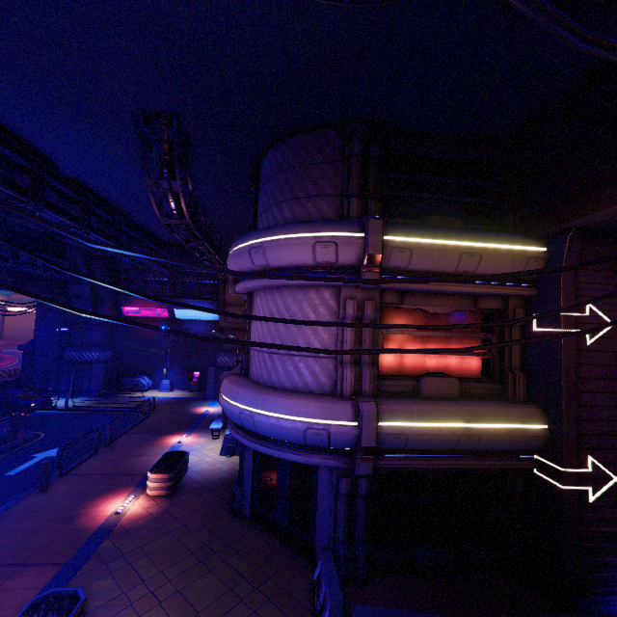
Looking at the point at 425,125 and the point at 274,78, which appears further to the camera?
the point at 425,125

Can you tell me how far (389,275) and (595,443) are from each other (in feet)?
22.2

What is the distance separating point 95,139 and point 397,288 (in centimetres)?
1136

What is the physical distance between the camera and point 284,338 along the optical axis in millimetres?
9086

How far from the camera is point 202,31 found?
6.56 meters

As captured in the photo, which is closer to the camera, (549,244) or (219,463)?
(549,244)

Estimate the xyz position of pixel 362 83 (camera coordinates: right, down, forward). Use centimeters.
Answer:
(134, -566, 775)

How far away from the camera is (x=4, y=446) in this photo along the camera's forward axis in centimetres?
1529

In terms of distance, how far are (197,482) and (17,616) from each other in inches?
277

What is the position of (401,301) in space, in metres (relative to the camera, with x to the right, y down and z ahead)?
(2.70, -0.21, 8.95)

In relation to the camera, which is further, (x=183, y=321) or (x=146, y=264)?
(x=183, y=321)

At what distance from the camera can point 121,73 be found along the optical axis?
779cm

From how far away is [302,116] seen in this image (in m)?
9.04

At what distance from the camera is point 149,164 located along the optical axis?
1220 centimetres

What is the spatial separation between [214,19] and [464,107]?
6.53m

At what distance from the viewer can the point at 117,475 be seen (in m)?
12.9

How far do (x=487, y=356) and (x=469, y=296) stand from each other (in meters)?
1.87

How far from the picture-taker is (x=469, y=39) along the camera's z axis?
647 centimetres

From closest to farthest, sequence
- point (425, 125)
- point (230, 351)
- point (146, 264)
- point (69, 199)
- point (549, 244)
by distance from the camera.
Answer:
point (549, 244), point (425, 125), point (69, 199), point (146, 264), point (230, 351)

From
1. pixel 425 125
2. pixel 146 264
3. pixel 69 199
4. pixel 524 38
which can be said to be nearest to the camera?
pixel 524 38

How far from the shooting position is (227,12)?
6133 millimetres

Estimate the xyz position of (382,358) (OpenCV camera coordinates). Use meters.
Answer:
(2.14, 1.44, 8.97)

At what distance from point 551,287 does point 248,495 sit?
439 inches
